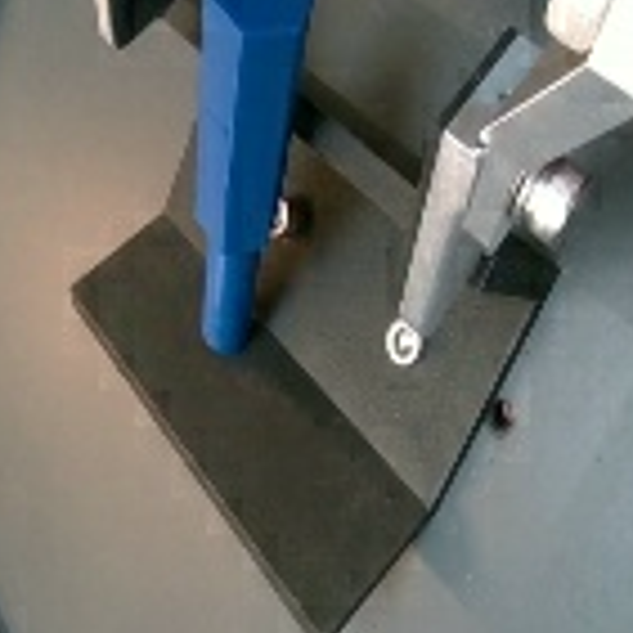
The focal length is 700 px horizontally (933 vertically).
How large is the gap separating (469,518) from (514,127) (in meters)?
0.113

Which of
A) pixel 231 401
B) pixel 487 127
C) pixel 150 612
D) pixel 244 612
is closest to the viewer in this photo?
pixel 487 127

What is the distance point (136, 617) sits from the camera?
0.261 metres

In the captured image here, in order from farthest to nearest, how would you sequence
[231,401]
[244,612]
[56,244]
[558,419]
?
[56,244]
[244,612]
[231,401]
[558,419]

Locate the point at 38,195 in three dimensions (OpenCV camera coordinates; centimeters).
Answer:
(-12.2, -4.0, 29.5)

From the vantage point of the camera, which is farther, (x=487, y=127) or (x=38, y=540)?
(x=38, y=540)

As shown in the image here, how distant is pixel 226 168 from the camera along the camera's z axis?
0.506ft

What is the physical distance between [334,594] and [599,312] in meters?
0.083

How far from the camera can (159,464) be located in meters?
0.255

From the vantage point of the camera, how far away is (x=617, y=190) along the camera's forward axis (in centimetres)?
17.5

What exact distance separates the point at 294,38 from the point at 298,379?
3.75 inches

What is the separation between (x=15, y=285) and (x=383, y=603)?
19.7 centimetres

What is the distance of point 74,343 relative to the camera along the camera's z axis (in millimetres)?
281

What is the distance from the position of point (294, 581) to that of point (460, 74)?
0.111 metres

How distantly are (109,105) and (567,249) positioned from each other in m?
0.177

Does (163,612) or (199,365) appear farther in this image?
(163,612)

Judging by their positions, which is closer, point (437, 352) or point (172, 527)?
point (437, 352)

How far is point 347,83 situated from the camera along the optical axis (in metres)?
0.214

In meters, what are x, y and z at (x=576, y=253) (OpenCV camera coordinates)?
(0.063, -0.012, 0.180)

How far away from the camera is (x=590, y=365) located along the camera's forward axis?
179 millimetres

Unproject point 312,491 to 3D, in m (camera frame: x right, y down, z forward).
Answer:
(-0.002, 0.036, 0.194)

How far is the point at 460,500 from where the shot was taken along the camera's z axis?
195mm

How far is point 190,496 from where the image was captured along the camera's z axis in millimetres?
247
